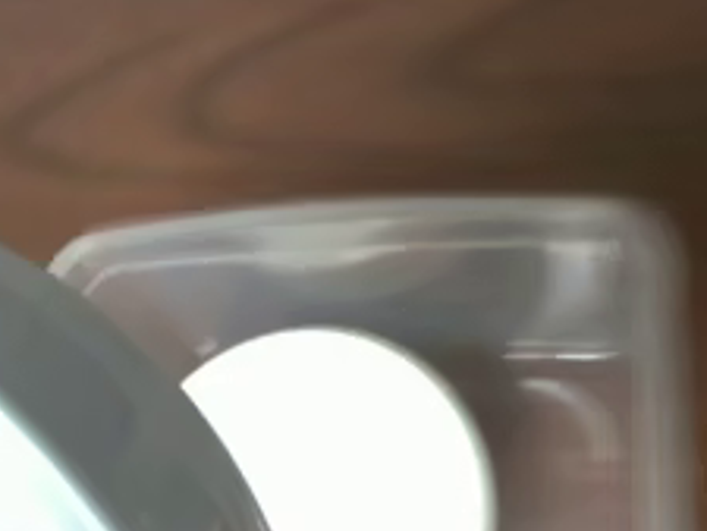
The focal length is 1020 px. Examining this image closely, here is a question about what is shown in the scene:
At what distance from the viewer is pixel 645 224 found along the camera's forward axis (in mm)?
371

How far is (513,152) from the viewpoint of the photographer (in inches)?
15.64

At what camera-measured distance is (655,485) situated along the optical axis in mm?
335

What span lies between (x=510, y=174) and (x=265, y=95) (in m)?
0.114

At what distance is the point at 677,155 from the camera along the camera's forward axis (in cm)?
37.8

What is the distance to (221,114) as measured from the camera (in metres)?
0.444

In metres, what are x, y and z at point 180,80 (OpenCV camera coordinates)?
(-0.077, -0.081, 0.458)

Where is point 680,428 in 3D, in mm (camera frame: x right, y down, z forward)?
(107, 55, 340)

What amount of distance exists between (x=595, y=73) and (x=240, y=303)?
0.168m

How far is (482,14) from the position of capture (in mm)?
425

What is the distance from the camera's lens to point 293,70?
17.41 inches

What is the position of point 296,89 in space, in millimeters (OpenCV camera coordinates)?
(-25, -73, 437)

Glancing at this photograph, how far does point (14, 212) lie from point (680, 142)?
0.283 m

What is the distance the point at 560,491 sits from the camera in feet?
1.124

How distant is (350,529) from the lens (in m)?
0.340
